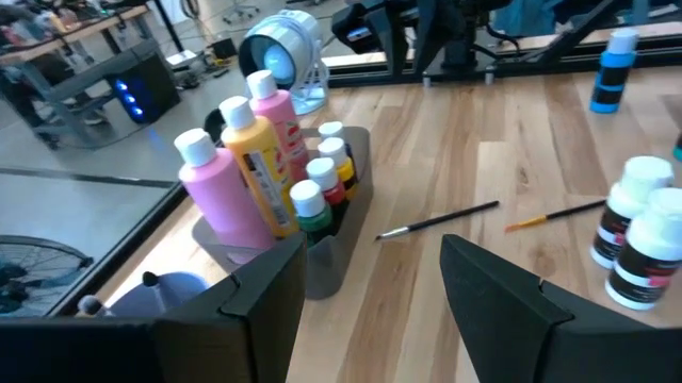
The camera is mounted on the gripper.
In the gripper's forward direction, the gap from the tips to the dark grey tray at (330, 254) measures 16.9 cm.
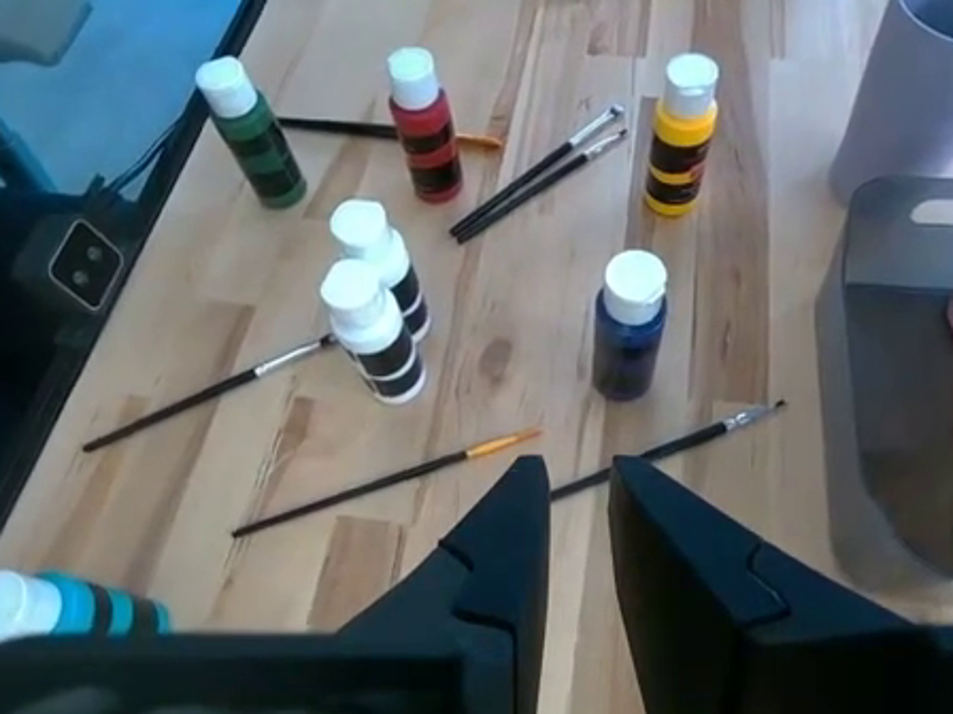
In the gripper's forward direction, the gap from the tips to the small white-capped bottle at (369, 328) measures 20.8 cm.
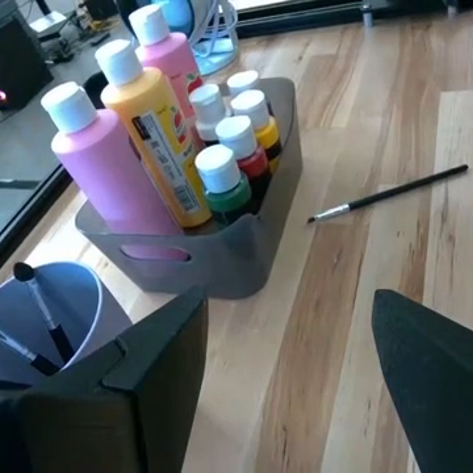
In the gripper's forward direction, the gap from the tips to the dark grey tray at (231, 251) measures 17.1 cm.
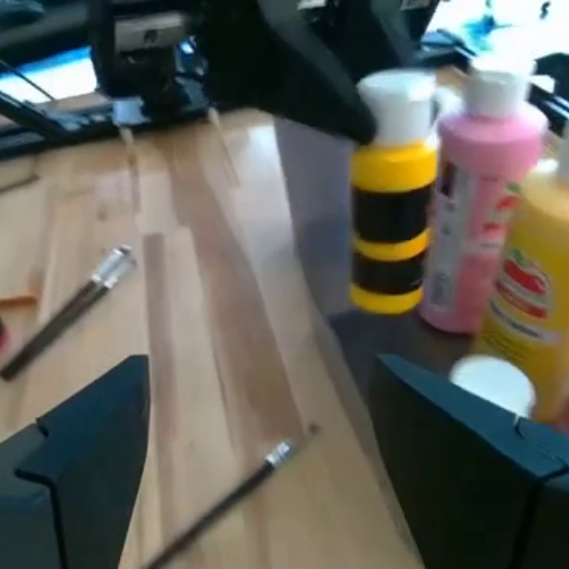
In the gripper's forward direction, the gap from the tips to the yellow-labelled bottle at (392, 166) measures 9.7 cm.
